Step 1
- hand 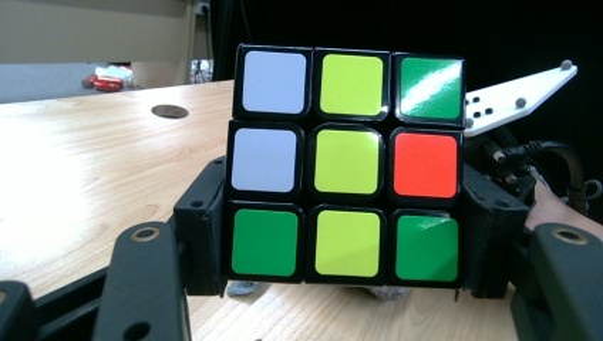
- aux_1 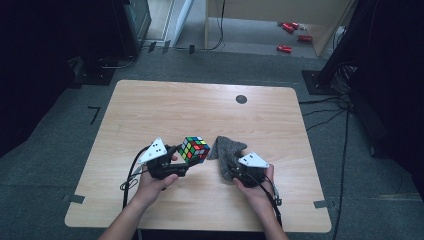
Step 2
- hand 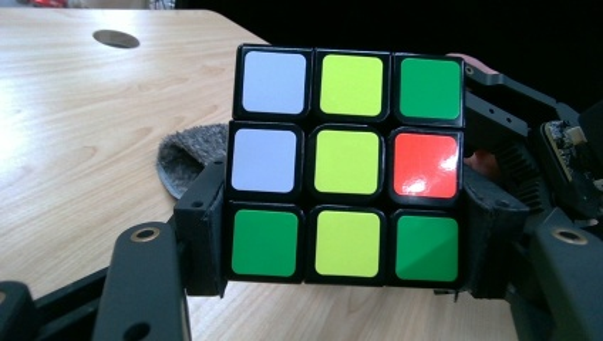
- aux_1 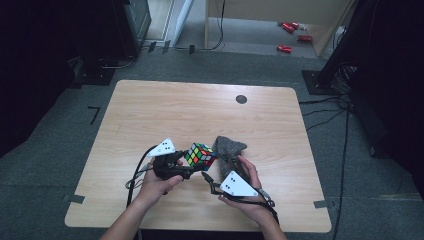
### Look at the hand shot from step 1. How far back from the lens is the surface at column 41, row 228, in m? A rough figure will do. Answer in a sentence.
Along the camera's viewing axis, the surface at column 41, row 228 is 0.22 meters out.

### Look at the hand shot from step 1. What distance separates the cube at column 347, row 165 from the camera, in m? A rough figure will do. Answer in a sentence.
The estimated depth of the cube at column 347, row 165 from the camera is 0.08 meters.

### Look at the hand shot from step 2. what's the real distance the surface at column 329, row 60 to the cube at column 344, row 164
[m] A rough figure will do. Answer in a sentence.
The distance of the surface at column 329, row 60 from the cube at column 344, row 164 is about 0.03 meters.

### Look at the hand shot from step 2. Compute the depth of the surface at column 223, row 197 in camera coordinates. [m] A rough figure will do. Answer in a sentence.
The range from the camera to the surface at column 223, row 197 is 0.08 meters.

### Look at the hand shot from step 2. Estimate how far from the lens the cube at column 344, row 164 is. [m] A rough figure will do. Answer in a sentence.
The depth of the cube at column 344, row 164 is 0.08 meters.

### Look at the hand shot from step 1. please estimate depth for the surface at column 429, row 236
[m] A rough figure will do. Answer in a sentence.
Relative to the camera, the surface at column 429, row 236 sits at a depth of 0.08 meters.

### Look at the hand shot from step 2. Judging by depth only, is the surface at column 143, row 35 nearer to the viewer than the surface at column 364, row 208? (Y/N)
N

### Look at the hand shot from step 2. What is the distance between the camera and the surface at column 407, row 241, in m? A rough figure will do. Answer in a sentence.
The distance between the camera and the surface at column 407, row 241 comes out to 0.08 meters.

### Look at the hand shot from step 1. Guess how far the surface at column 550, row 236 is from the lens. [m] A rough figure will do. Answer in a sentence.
The image puts the surface at column 550, row 236 at a depth of 0.07 meters.

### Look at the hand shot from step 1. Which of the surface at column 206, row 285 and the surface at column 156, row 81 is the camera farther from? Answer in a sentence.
From the camera's viewpoint, the farther of the surface at column 206, row 285 and the surface at column 156, row 81 is the surface at column 156, row 81.

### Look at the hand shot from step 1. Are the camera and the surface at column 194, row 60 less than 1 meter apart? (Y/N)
N

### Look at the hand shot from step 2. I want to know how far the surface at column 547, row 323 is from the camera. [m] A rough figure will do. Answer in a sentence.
Seen from the camera, the surface at column 547, row 323 lies at a depth of 0.06 meters.

